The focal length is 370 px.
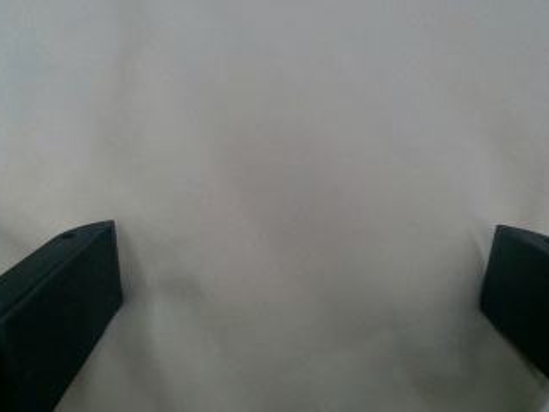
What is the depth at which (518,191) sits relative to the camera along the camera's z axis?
0.400 feet

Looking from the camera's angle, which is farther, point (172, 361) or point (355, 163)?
point (355, 163)

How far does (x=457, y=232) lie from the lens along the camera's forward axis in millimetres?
106

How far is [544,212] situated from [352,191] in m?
0.058

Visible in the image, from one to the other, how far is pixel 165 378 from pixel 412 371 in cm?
6.0

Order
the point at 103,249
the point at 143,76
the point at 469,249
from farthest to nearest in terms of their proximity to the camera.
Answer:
the point at 143,76 → the point at 469,249 → the point at 103,249

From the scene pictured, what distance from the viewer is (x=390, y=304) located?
0.096 metres

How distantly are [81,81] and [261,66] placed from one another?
0.227 ft

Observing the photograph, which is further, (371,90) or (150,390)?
(371,90)

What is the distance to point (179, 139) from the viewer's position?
127 millimetres

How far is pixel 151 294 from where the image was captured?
93 mm

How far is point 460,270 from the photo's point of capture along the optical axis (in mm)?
101

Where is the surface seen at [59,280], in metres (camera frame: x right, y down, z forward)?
(-0.039, 0.013, 0.065)

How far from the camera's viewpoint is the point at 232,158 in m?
0.115

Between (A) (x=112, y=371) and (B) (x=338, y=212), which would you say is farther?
(B) (x=338, y=212)

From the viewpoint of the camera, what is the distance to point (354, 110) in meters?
0.142

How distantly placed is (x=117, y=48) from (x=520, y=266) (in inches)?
5.95

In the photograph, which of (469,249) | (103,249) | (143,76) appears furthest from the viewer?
(143,76)

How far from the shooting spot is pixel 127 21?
0.486ft

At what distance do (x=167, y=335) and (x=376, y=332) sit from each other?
0.170 feet

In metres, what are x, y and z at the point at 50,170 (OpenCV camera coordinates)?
(-0.066, -0.010, 0.107)

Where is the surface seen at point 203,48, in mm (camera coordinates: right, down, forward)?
(-28, -62, 147)

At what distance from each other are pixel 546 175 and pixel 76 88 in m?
0.176
